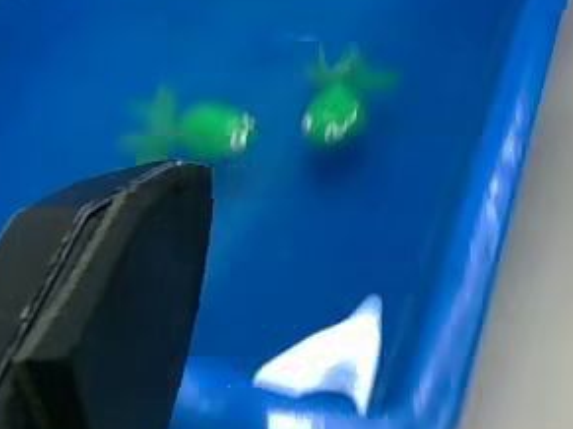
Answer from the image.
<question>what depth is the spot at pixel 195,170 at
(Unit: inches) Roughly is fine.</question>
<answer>4 inches</answer>
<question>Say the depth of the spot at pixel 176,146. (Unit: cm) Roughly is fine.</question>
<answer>23 centimetres</answer>
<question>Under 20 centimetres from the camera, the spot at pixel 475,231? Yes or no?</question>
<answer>yes</answer>
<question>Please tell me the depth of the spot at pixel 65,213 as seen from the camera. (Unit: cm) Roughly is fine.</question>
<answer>7 centimetres</answer>
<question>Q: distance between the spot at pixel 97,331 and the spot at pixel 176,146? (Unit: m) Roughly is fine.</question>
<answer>0.17 metres</answer>
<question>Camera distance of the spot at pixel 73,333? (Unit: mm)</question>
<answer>62 millimetres</answer>
